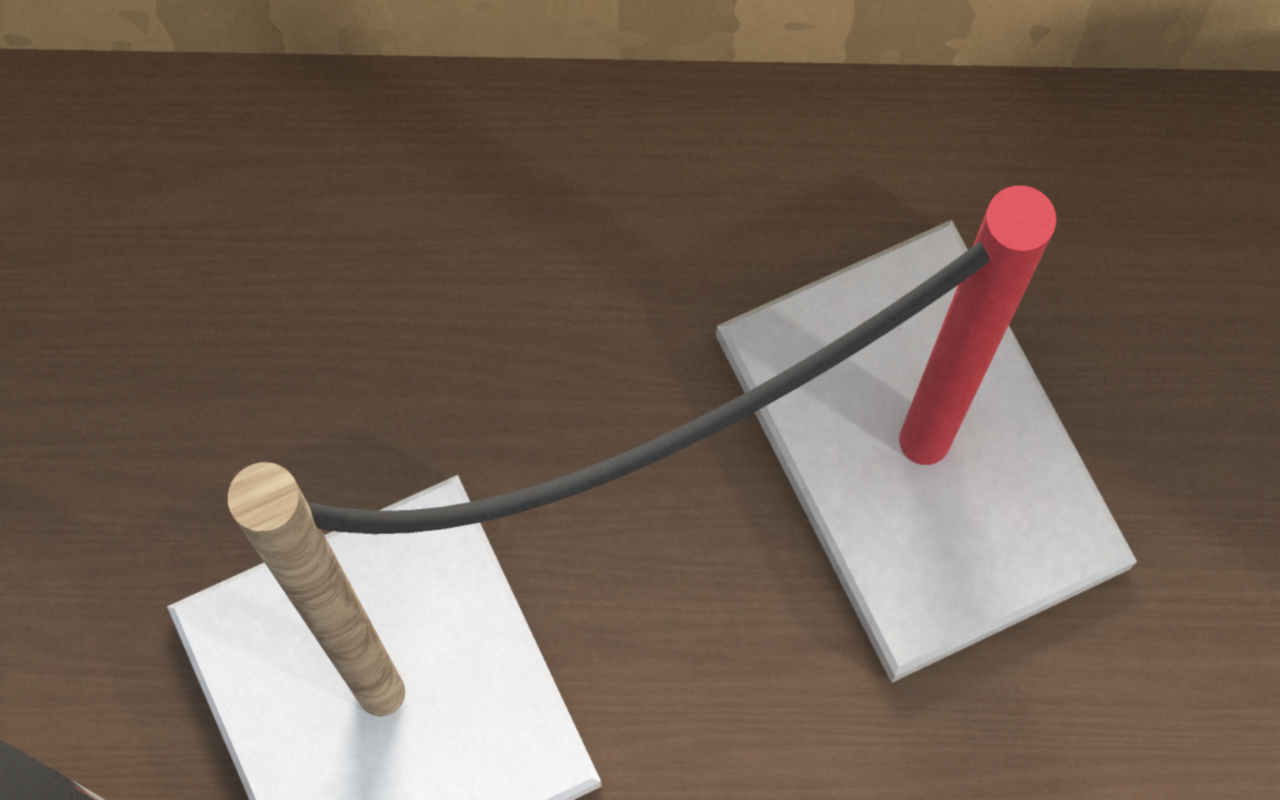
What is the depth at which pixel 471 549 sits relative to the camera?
0.745 meters

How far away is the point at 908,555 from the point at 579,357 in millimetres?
123

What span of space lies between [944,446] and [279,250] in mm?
225

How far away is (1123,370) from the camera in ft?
2.550

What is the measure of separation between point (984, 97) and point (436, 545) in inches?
9.28

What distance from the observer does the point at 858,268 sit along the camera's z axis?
771 millimetres

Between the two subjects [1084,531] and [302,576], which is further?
[1084,531]

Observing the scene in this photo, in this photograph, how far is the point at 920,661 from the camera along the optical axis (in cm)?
73.7

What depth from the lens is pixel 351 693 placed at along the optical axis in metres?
0.732

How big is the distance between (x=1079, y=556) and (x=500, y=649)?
0.589ft

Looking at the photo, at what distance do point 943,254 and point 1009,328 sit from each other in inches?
1.24

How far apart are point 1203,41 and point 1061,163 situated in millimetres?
60

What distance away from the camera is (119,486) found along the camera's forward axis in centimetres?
76.6

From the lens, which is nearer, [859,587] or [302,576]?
[302,576]

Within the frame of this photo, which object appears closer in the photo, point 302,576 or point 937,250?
point 302,576

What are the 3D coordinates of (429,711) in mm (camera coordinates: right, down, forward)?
(-63, 94, 731)

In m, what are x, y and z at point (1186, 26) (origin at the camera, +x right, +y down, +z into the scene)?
(0.175, -0.119, 0.775)

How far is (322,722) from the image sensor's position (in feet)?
2.395

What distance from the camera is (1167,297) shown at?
2.573 ft

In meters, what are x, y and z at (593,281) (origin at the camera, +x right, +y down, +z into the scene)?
(-0.015, -0.038, 0.785)

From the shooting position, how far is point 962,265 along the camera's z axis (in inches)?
22.89
